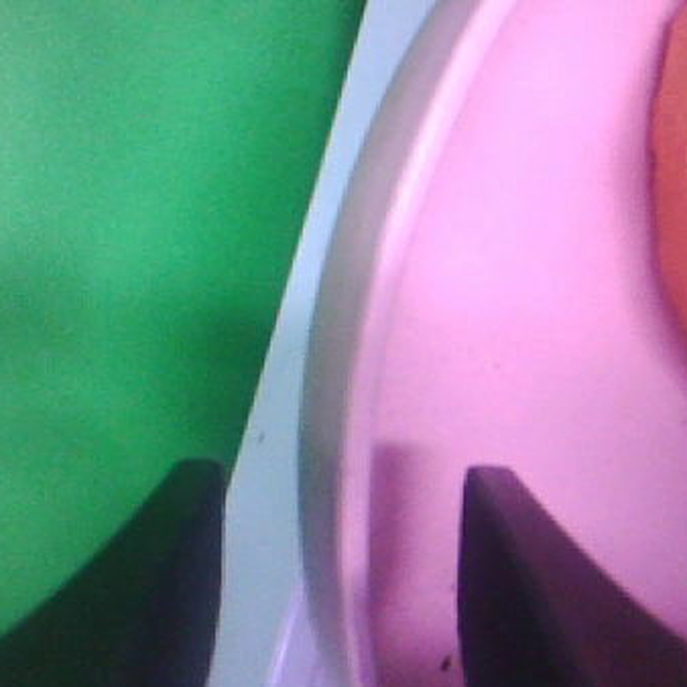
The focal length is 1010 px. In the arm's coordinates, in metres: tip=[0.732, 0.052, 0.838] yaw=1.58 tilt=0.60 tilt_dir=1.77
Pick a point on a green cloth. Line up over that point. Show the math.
Green cloth: at (25, 64)
Going straight down, the gripper lands at: (356, 536)
Gap right in the picture ≈ -0.009 m
Gap up in the picture ≈ 0.051 m
Picture right, in the arm's axes = (cos(yaw), sin(yaw)) = (cos(1.58), sin(1.58)) = (-0.009, 1.000)
Picture up, in the arm's axes = (-sin(yaw), cos(yaw)) = (-1.000, -0.009)
Move = gap right * picture right + gap up * picture up = -0.009 * (-0.009, 1.000) + 0.051 * (-1.000, -0.009) = (-0.051, -0.009) m
New position = tip + move = (0.732, 0.052) + (-0.051, -0.009) = (0.681, 0.043) m
Distance to move = sqrt((-0.051)^2 + (-0.009)^2) = 0.052 m
Lined up to begin with (within 0.02 m)? 0.052 >= 0.02, so no
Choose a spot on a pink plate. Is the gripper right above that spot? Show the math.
Pink plate: at (496, 328)
Going straight down, the gripper lands at: (356, 536)
Gap right in the picture ≈ 0.043 m
Gap up in the picture ≈ 0.013 m
Picture right, in the arm's axes = (cos(yaw), sin(yaw)) = (cos(1.58), sin(1.58)) = (-0.009, 1.000)
Picture up, in the arm's axes = (-sin(yaw), cos(yaw)) = (-1.000, -0.009)
Move = gap right * picture right + gap up * picture up = 0.043 * (-0.009, 1.000) + 0.013 * (-1.000, -0.009) = (-0.013, 0.043) m
New position = tip + move = (0.732, 0.052) + (-0.013, 0.043) = (0.719, 0.095) m
Distance to move = sqrt((-0.013)^2 + 0.043^2) = 0.045 m
Lined up (within 0.02 m)? 0.045 >= 0.02, so no
